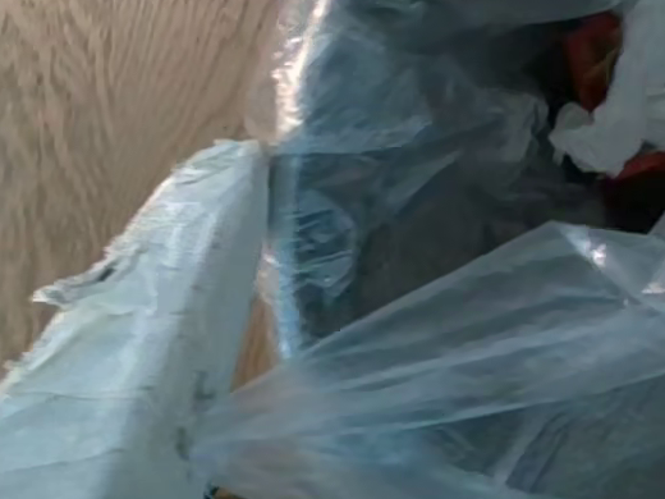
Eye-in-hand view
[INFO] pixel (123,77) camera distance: 51.0 cm.
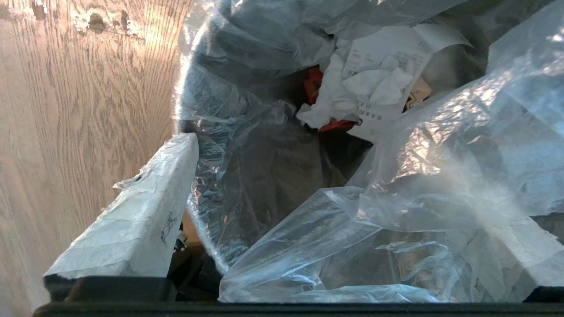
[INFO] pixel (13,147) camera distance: 61.8 cm.
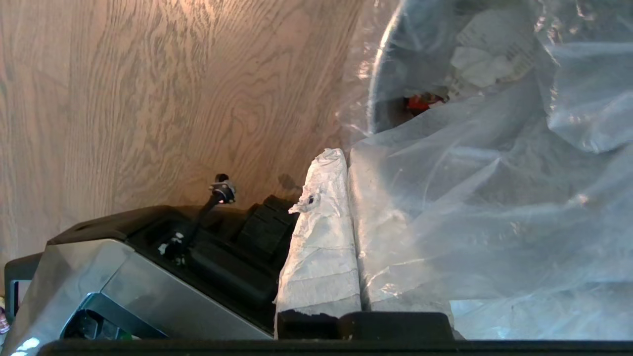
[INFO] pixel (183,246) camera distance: 35.6 cm.
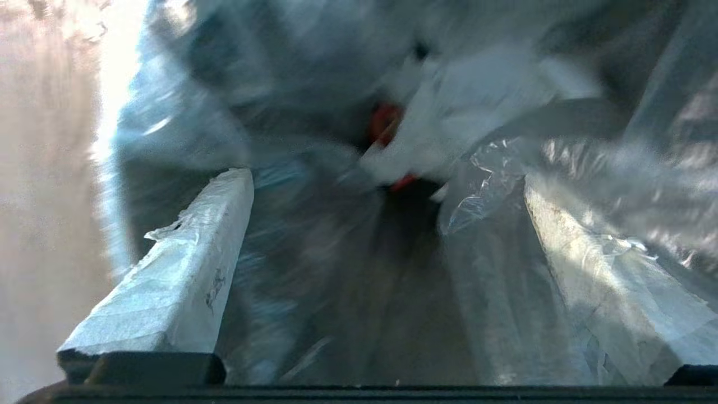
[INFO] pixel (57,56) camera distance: 45.6 cm.
